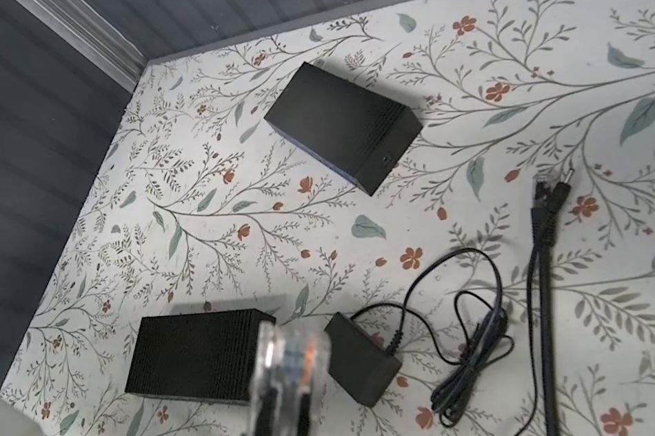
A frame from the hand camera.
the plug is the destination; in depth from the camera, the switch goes closer
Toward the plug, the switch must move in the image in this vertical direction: down.
